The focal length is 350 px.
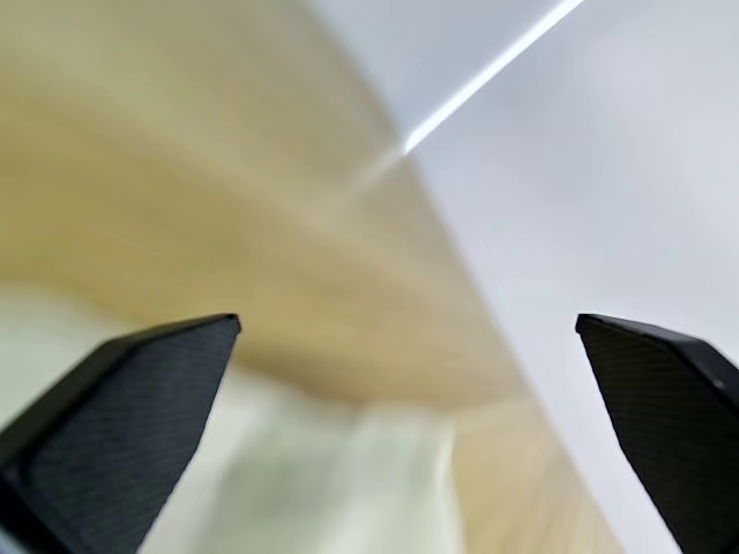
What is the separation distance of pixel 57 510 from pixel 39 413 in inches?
0.54

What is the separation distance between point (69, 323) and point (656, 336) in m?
0.180

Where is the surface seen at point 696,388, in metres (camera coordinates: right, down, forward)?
(0.054, 0.015, 0.059)

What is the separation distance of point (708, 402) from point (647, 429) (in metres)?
0.019

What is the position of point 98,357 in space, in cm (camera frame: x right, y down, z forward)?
(-4.8, 1.1, 6.1)

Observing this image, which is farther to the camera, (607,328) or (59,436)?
(607,328)

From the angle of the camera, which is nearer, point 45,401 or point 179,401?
point 45,401

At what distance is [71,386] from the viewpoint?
5.5cm

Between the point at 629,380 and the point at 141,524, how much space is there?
103 mm

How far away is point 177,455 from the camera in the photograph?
2.93 inches

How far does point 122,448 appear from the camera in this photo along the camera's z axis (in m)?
0.060

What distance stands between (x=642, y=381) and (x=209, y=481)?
15.5cm

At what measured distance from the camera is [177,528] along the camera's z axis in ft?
0.432

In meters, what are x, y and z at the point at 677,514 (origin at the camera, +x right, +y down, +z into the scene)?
(0.056, 0.040, 0.064)

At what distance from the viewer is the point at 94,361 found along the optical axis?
0.060 meters

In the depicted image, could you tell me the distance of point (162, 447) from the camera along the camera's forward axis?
0.069 m

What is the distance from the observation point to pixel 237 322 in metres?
0.100

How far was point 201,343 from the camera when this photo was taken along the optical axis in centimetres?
8.3

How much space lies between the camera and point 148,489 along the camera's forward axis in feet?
0.218

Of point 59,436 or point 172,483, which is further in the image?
point 172,483
